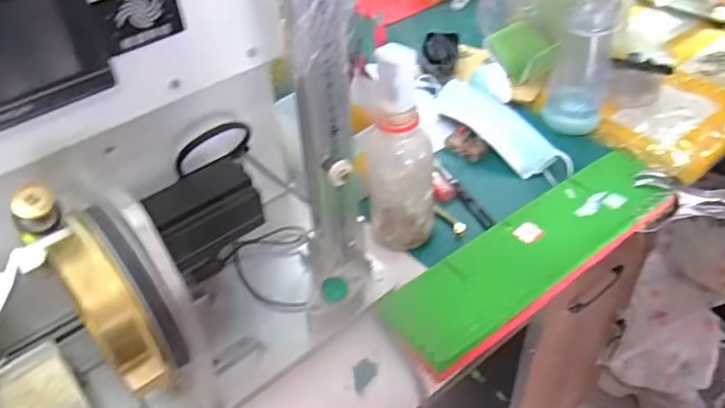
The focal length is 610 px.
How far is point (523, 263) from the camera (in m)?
0.557
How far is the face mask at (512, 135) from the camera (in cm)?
70.9
